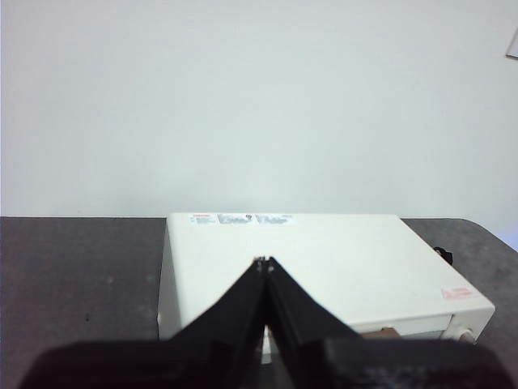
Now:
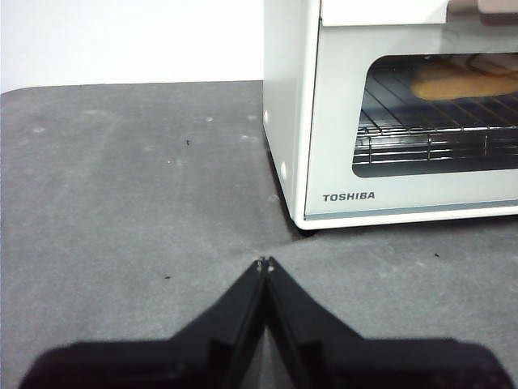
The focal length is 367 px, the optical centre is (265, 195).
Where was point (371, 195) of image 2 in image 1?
out of view
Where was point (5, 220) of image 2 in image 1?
out of view
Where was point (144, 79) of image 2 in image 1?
[48, 214]
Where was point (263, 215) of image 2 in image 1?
out of view
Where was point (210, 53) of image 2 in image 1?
[117, 196]
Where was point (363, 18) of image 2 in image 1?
hidden
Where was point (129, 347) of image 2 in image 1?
on the gripper
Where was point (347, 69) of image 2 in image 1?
hidden
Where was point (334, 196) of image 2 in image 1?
out of view
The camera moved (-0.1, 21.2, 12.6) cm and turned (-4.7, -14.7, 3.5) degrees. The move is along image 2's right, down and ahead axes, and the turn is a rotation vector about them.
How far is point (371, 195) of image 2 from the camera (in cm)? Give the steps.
Same point in image 1: out of view, so can't triangulate
Depth ~ 28.3 cm
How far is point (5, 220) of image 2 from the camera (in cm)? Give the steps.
Same point in image 1: out of view, so can't triangulate
Depth ~ 34.2 cm
